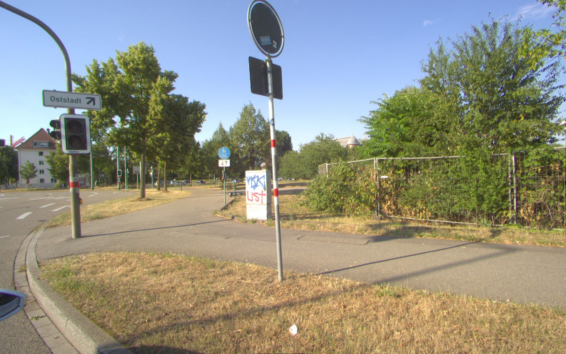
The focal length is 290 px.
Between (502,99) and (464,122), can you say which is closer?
(502,99)

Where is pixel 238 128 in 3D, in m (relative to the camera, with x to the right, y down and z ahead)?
(-4.74, -5.46, 30.29)

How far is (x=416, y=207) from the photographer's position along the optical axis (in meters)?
9.13

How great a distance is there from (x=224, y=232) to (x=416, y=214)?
19.2 ft

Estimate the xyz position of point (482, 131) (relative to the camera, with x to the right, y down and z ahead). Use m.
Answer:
(5.10, -1.25, 7.41)

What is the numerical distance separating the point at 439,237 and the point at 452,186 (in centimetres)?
253

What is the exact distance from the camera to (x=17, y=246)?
693 cm

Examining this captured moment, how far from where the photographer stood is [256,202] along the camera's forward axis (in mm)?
8855

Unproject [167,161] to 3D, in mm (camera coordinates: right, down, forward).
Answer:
(-11788, -2066, 29426)

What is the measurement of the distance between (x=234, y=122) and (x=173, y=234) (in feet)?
82.3

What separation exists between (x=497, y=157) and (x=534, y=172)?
1.04 meters

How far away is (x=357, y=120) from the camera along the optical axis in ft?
39.3

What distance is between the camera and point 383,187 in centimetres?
976

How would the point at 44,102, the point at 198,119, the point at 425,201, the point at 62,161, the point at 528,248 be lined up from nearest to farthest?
the point at 528,248, the point at 44,102, the point at 425,201, the point at 198,119, the point at 62,161

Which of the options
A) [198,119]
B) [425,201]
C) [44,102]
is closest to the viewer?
[44,102]

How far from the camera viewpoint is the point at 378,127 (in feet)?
35.0

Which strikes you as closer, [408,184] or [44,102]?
[44,102]

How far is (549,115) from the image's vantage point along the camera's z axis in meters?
6.89

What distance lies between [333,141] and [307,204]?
5308 cm

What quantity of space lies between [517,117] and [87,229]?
41.3 feet

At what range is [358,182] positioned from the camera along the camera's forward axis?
412 inches

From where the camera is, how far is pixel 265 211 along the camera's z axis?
873 centimetres

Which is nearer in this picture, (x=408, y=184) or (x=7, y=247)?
(x=7, y=247)
